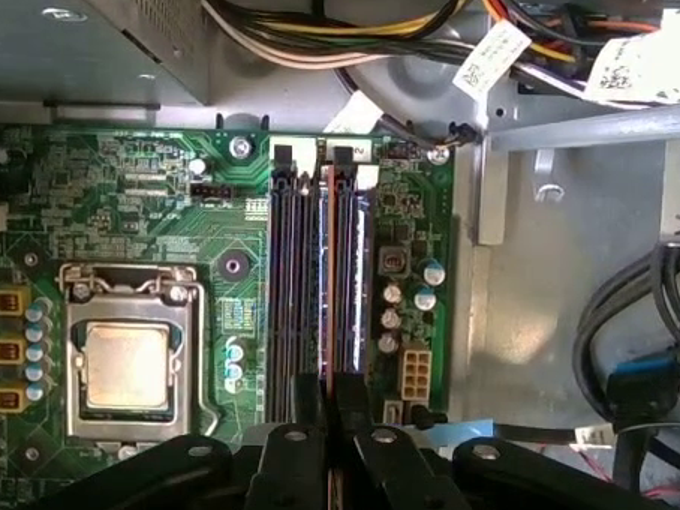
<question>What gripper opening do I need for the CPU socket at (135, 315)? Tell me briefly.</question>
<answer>The CPU socket at (135, 315) measures 4.7 centimeters across.</answer>
